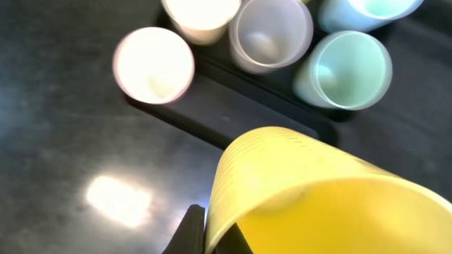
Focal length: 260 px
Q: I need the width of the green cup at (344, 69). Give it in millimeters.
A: 85
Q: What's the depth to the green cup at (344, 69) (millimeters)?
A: 302
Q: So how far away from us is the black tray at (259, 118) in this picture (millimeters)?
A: 351
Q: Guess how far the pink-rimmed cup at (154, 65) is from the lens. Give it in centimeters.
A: 29.1
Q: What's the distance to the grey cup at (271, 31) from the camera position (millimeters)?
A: 307
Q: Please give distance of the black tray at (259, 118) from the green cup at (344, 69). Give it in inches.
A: 4.5
